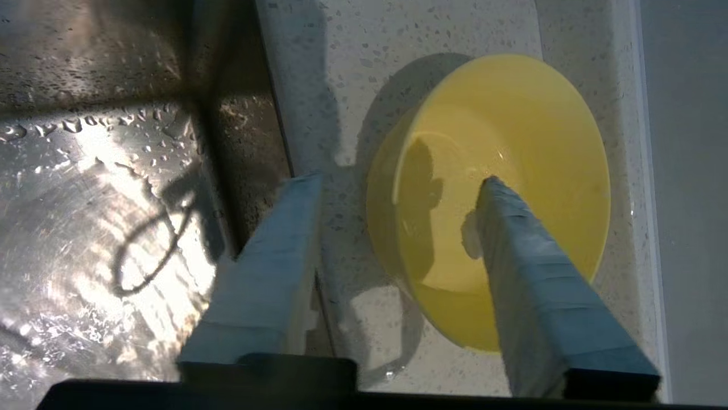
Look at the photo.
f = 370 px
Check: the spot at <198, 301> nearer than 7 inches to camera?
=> no
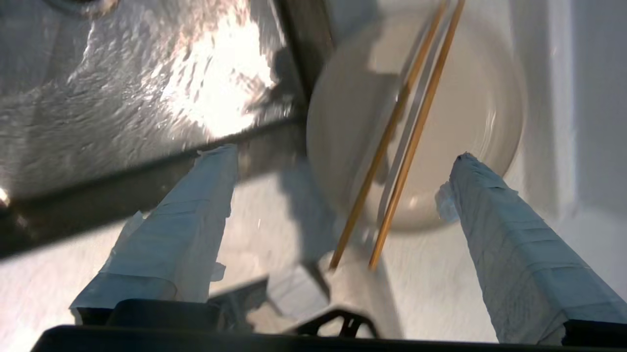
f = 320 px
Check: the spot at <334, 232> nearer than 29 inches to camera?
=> yes
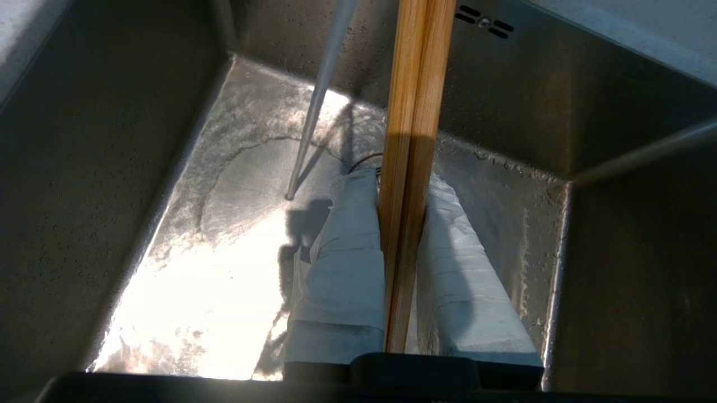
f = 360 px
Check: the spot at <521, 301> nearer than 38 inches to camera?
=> yes
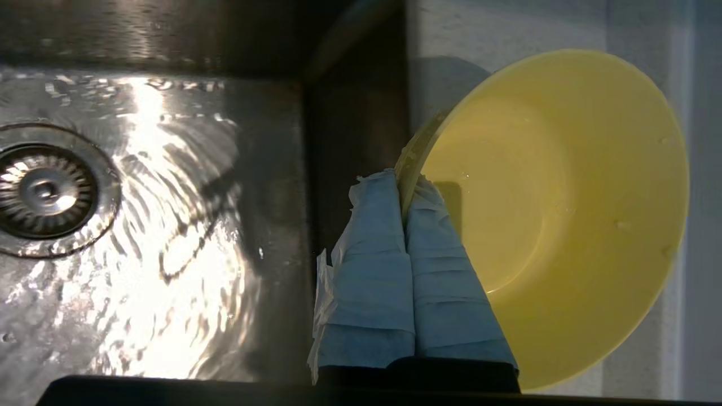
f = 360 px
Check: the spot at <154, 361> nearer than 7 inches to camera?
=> no
